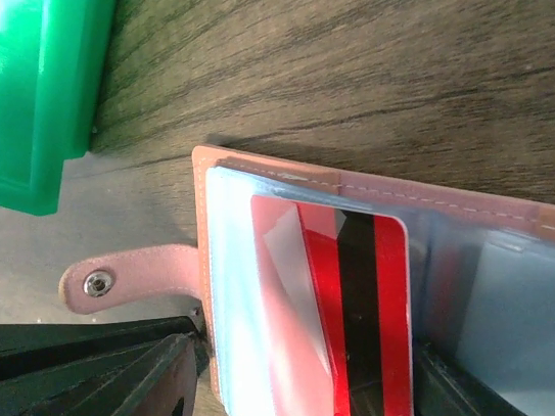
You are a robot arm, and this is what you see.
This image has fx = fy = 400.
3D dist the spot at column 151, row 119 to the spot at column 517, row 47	0.129 m.
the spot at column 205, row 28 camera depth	0.127 m.
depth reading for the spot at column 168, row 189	0.161 m.
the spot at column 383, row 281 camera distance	0.081 m.
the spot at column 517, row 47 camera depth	0.070 m.
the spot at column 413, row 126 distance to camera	0.086 m.
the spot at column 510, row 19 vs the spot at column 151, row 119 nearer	The spot at column 510, row 19.
